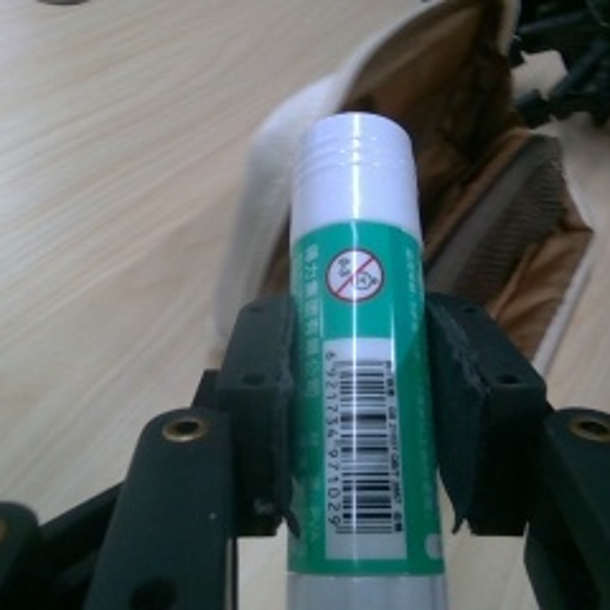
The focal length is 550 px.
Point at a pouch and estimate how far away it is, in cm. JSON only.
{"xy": [504, 278], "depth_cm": 27.0}
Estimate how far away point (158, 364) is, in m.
0.225
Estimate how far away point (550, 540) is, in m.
0.071
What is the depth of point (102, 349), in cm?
22.6
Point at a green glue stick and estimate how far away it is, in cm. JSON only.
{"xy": [367, 547], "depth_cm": 7.9}
